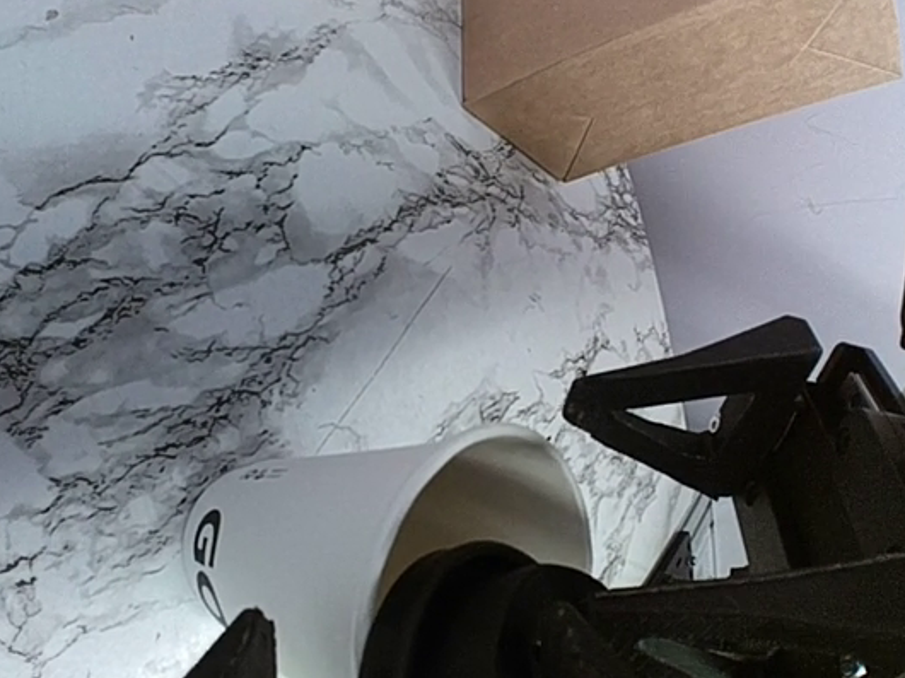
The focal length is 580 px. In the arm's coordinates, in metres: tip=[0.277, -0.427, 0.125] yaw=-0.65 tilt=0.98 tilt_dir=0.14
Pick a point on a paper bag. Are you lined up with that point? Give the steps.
Paper bag: at (627, 36)
Spot straight below the gripper: (406, 634)
Error right in the picture ≈ 0.170 m
Error up in the picture ≈ 0.235 m
Picture right, in the arm's axes = (cos(yaw), sin(yaw)) = (cos(-0.65), sin(-0.65)) = (0.796, -0.605)
Picture up, in the arm's axes = (-sin(yaw), cos(yaw)) = (0.605, 0.796)
Move = error right × picture right + error up × picture up = 0.170 × (0.796, -0.605) + 0.235 × (0.605, 0.796) = (0.277, 0.084) m
Goal = tip + move = (0.277, -0.427) + (0.277, 0.084) = (0.554, -0.343) m
Length of the move = √(0.277² + 0.084²) = 0.289 m
Lined up (within 0.02 m)? 0.289 ≥ 0.02, so no
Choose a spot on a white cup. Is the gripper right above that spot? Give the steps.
White cup: at (306, 540)
Spot straight below the gripper: (406, 634)
Error right in the picture ≈ -0.001 m
Error up in the picture ≈ 0.014 m
Picture right, in the arm's axes = (cos(yaw), sin(yaw)) = (cos(-0.65), sin(-0.65)) = (0.796, -0.605)
Picture up, in the arm's axes = (-sin(yaw), cos(yaw)) = (0.605, 0.796)
Move = error right × picture right + error up × picture up = -0.001 × (0.796, -0.605) + 0.014 × (0.605, 0.796) = (0.008, 0.012) m
Goal = tip + move = (0.277, -0.427) + (0.008, 0.012) = (0.285, -0.415) m
Length of the move = √(0.008² + 0.012²) = 0.014 m
Lined up (within 0.02 m)? 0.014 < 0.02, so yes
